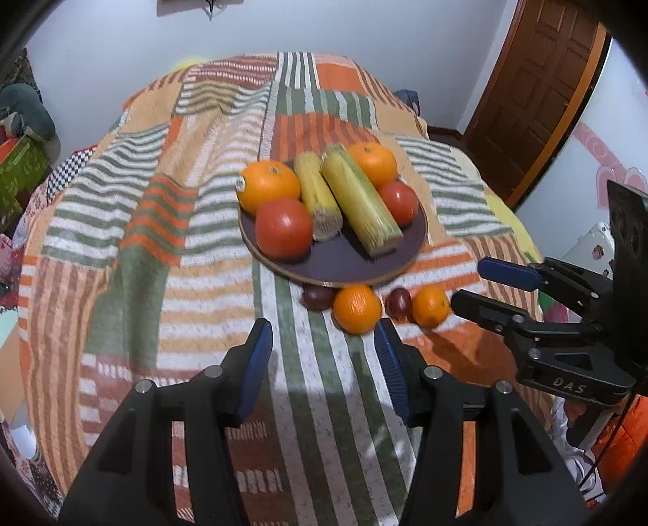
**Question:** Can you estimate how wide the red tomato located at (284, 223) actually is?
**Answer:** 0.045 m.

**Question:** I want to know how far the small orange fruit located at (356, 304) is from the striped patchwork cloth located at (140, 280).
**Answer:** 0.176 m.

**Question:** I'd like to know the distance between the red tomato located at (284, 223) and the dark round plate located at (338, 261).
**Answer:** 0.064 m.

